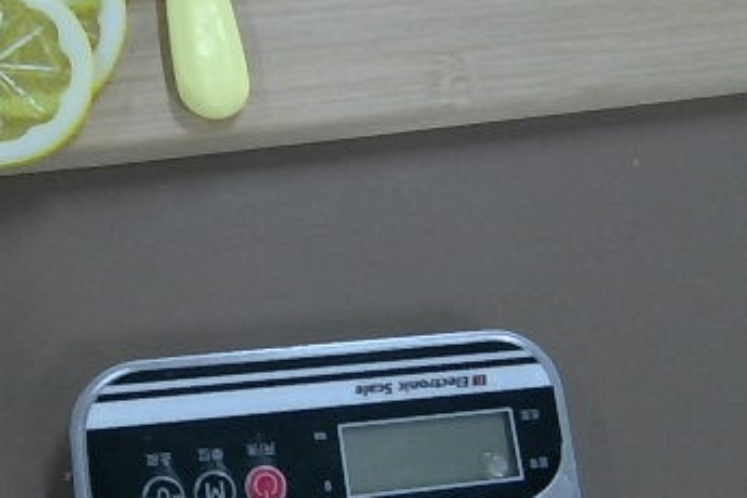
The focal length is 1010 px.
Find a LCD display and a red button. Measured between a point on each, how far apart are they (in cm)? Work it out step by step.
LCD display: at (427, 455), depth ≈ 29.2 cm
Red button: at (265, 490), depth ≈ 28.0 cm
Gap across the image ≈ 4.8 cm
Depth gap = 29.2 − 28.0 = 1.2 cm
Total distance = √(gap across the image² + depth gap²) = √(4.8² + 1.2²) = 4.9 cm
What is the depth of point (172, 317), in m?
0.31
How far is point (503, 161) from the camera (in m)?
0.34
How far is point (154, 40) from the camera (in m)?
0.30
